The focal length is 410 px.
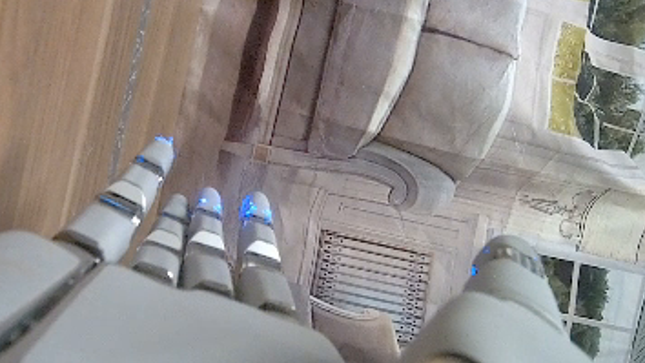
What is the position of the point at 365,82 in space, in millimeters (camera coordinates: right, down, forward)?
(53, -124, 585)

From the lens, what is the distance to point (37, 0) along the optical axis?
0.566 ft

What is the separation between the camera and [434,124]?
616 millimetres

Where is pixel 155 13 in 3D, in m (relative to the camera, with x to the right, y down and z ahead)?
(-0.159, -0.147, 0.369)

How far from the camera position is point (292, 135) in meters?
0.582

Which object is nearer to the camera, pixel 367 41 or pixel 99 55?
pixel 99 55

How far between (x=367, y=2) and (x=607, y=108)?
1.486 ft

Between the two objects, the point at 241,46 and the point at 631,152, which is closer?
the point at 241,46

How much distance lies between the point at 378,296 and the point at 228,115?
1.147ft

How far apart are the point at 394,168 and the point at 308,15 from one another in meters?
0.244

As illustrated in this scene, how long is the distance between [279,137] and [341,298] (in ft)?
0.835

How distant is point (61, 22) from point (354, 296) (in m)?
0.552

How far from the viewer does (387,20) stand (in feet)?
1.928

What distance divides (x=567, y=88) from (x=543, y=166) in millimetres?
107

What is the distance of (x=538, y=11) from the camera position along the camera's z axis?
2.148ft

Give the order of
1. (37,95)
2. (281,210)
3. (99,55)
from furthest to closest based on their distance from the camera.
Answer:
1. (281,210)
2. (99,55)
3. (37,95)

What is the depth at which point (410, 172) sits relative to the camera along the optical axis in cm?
65.9

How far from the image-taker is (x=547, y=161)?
66.7 cm

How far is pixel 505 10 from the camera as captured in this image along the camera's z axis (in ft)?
2.091

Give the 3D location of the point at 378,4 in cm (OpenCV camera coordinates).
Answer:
(7.0, -22.3, 58.9)

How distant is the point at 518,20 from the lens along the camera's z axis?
0.642 meters

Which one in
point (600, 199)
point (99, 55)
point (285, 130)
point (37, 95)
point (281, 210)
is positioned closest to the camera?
point (37, 95)

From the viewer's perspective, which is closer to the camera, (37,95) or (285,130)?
(37,95)
